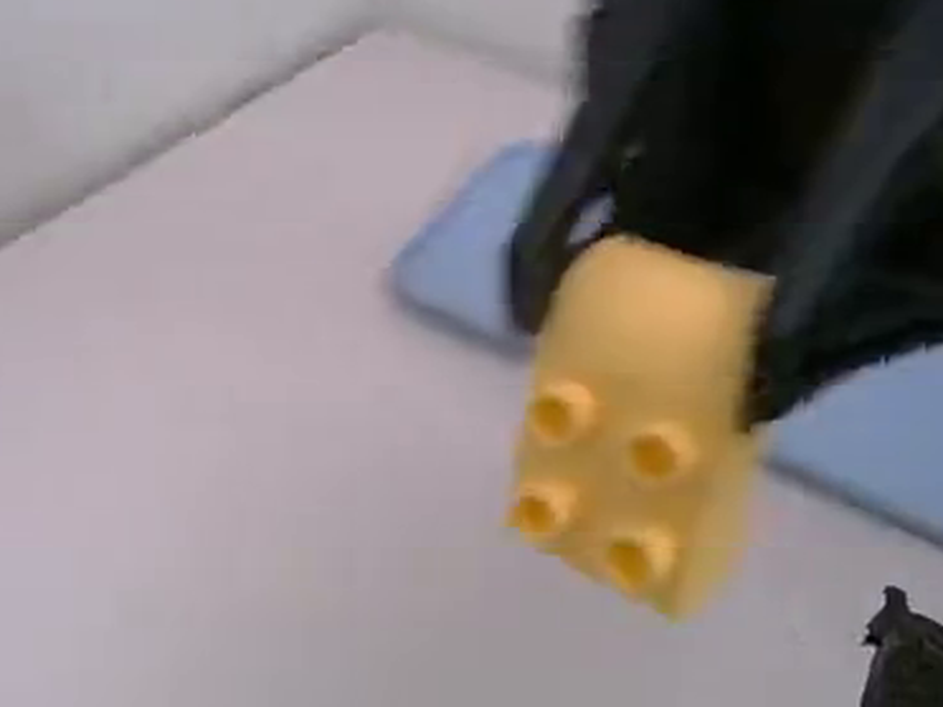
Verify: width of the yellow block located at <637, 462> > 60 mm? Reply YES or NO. NO
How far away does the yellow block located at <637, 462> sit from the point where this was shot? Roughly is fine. Its depth is about 13 cm.
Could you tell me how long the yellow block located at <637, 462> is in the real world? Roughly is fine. I'd say 5 cm.
